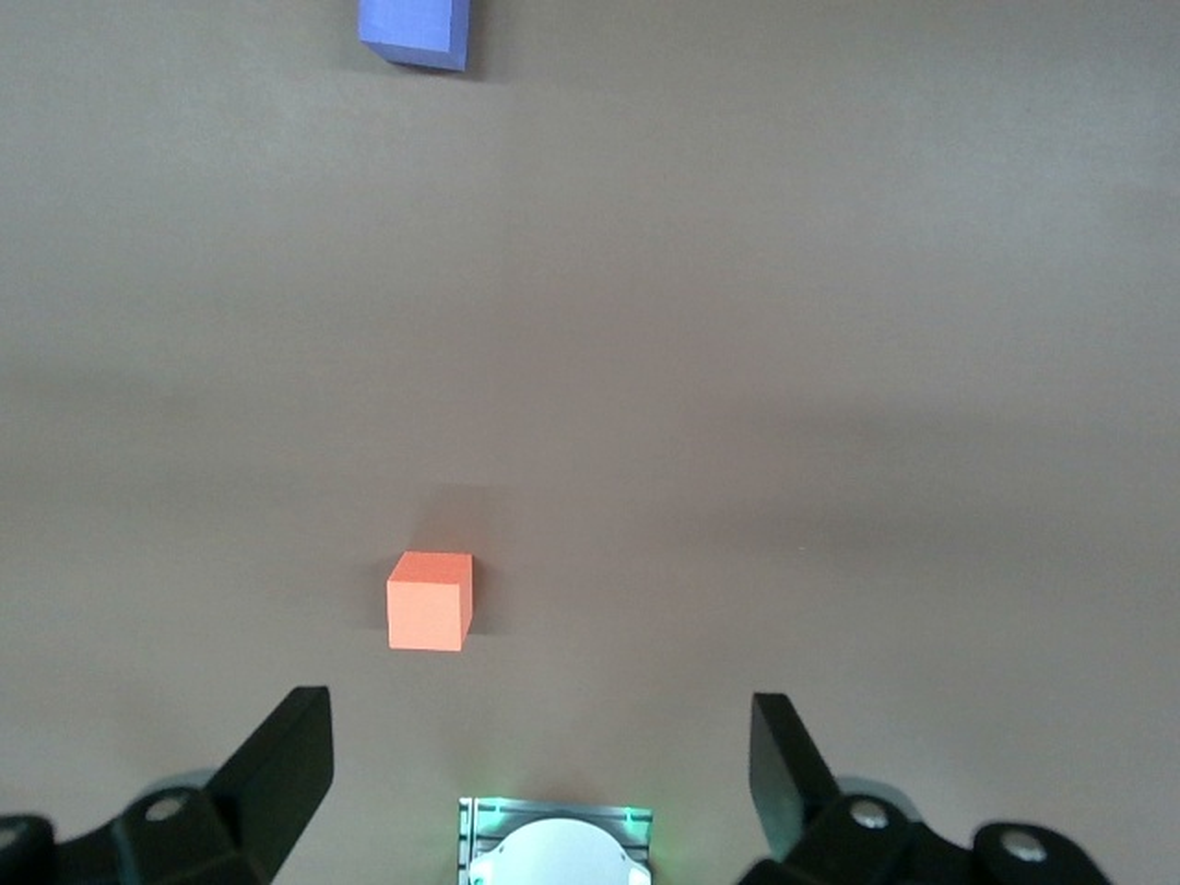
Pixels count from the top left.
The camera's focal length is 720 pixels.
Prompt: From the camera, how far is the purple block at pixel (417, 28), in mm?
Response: 460 millimeters

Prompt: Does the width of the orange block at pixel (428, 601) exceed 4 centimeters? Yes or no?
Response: yes

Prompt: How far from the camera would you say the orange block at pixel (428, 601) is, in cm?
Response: 58.8 centimeters

